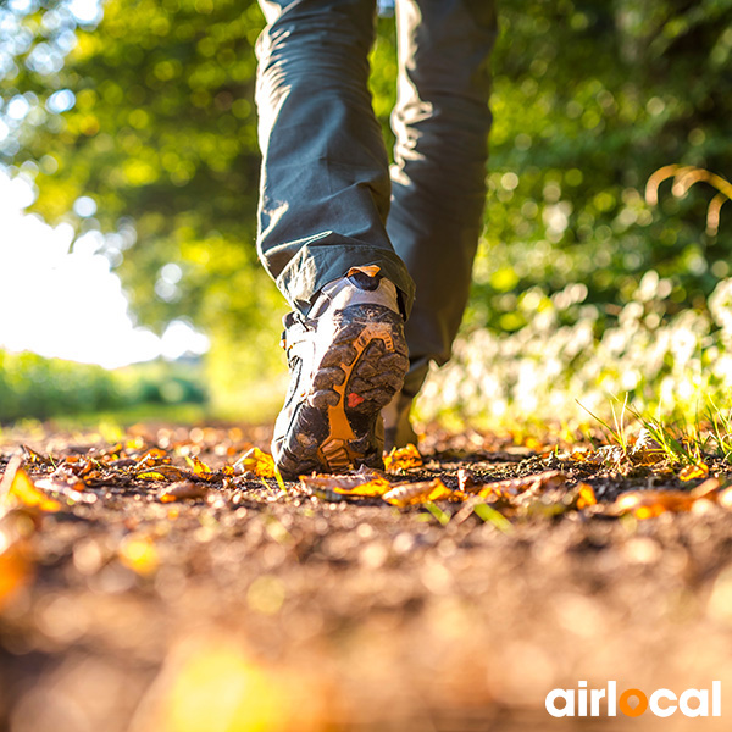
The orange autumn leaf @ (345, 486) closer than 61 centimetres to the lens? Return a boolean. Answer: False
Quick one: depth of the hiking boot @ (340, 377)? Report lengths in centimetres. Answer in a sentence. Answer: From the lens, the hiking boot @ (340, 377) is about 117.8 centimetres away.
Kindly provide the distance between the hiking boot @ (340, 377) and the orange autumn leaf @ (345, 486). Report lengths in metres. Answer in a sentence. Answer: The direct distance between the hiking boot @ (340, 377) and the orange autumn leaf @ (345, 486) works out to 0.124 metres.
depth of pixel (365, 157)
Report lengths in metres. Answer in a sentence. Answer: The depth of pixel (365, 157) is 1.316 metres.
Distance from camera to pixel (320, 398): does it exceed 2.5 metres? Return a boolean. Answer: False
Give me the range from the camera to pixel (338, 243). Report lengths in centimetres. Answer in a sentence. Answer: Relative to the camera, pixel (338, 243) sits at a depth of 122.2 centimetres.
